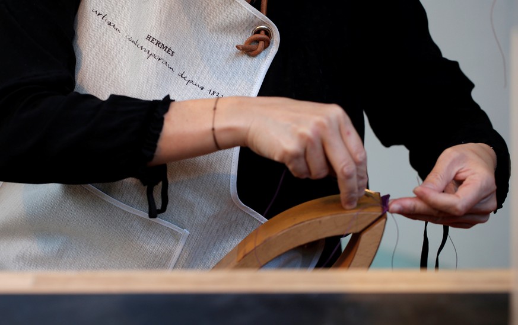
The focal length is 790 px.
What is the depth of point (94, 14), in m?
0.975
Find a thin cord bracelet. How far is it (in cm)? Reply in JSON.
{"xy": [213, 124], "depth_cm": 83.0}
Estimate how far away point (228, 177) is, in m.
0.971
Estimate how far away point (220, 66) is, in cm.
99.9
